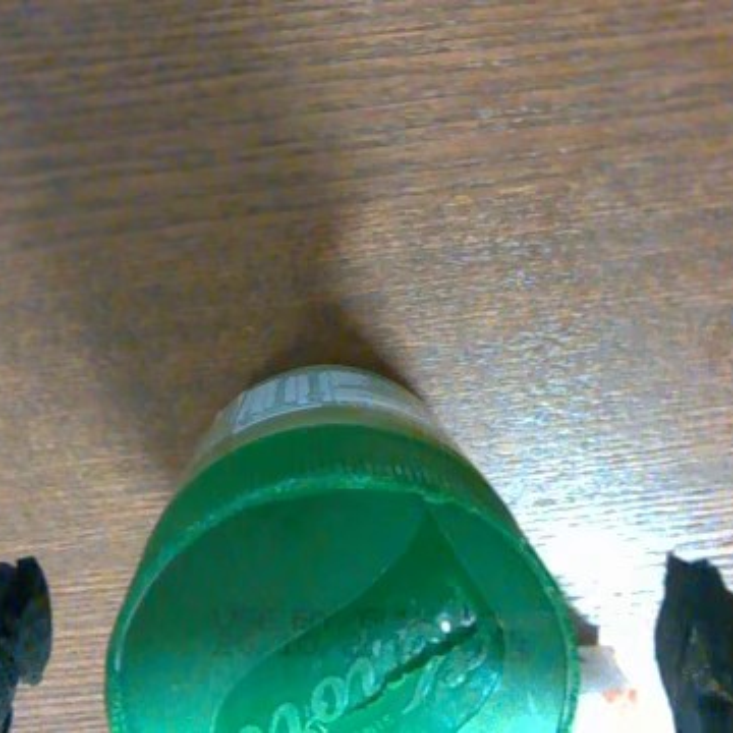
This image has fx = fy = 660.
How far away from the viewer does the green-lidded jar sit in cm? No need to be exact. Answer in a sentence.
Answer:
It's about 9 cm away.
